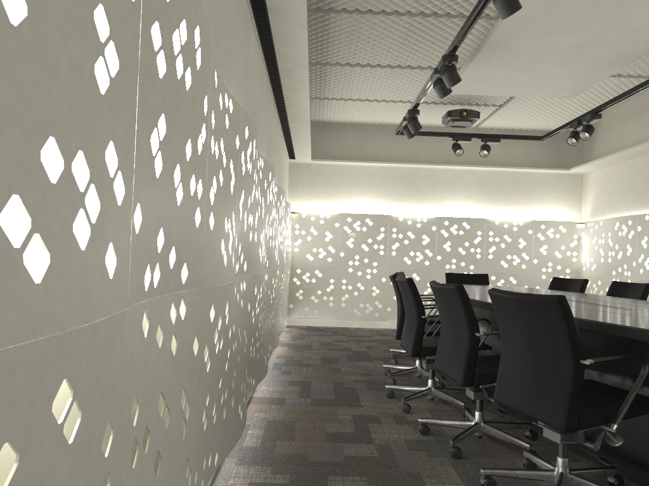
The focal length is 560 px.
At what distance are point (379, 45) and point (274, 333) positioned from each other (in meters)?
2.38

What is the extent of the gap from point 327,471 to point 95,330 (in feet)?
5.71

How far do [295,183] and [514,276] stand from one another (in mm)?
2934

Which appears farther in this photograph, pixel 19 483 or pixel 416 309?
pixel 416 309

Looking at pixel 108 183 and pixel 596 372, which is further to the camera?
pixel 596 372

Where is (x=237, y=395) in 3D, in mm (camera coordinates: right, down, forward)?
(-347, 609, 2237)

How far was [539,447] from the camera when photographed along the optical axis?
2.62 meters

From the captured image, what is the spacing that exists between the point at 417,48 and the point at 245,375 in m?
2.97

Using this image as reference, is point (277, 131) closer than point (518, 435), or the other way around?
point (518, 435)

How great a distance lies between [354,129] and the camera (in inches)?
278

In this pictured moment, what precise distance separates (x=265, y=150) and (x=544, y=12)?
6.15 ft

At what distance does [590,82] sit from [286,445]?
3226mm

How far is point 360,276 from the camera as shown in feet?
22.6

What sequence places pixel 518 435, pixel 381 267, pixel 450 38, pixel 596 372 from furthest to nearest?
pixel 381 267 → pixel 450 38 → pixel 518 435 → pixel 596 372

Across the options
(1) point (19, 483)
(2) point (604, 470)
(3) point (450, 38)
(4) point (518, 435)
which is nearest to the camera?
(1) point (19, 483)

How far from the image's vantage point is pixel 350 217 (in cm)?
686

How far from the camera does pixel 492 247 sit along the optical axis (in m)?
7.04

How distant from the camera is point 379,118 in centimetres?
651

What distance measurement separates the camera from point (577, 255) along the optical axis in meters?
6.92

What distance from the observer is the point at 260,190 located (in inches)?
118

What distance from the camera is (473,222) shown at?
689cm

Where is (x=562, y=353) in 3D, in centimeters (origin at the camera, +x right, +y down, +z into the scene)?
(79, 37, 187)

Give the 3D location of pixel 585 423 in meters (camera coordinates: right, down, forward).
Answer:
(0.86, 0.59, 1.84)
